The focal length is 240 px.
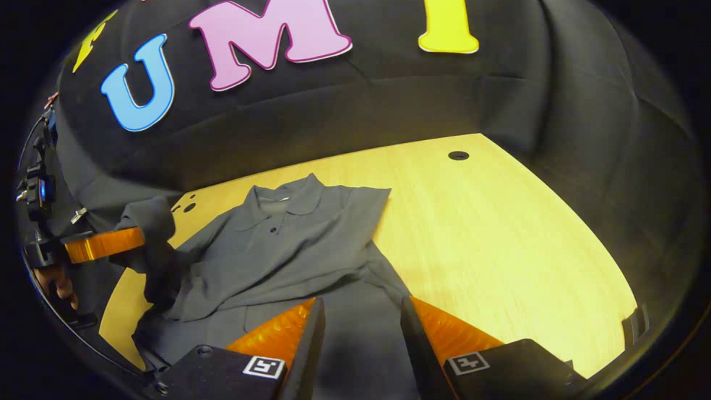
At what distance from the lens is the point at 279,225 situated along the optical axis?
0.46m

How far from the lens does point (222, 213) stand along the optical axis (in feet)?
1.75

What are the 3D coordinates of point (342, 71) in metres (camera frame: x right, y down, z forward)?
(-0.031, -0.343, 0.469)

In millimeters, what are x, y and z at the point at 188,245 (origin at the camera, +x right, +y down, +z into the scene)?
(-407, 125, 450)

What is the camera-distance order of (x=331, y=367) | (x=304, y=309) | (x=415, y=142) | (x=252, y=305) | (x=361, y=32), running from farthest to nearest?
(x=415, y=142), (x=361, y=32), (x=252, y=305), (x=331, y=367), (x=304, y=309)

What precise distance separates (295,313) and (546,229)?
38.3 cm

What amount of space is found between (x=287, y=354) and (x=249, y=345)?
0.02 meters

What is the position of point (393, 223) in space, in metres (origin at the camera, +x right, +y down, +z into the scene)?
(0.065, 0.046, 0.392)

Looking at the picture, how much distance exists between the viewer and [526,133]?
0.56 metres

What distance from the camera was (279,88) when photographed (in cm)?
48.6

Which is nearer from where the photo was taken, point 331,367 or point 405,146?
point 331,367

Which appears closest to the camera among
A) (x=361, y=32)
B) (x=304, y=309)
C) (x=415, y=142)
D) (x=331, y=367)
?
(x=304, y=309)

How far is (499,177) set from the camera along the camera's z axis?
16.78 inches

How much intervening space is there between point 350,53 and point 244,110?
313 millimetres

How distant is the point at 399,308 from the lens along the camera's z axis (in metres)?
0.25

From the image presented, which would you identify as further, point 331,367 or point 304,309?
point 331,367

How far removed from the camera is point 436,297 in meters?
0.25

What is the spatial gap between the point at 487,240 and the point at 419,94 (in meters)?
0.44

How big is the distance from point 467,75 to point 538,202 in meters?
0.41

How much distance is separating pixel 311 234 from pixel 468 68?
1.946 ft

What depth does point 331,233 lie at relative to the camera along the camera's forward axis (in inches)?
14.98

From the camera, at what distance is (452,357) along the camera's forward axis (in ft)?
0.23

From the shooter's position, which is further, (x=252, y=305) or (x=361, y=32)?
(x=361, y=32)
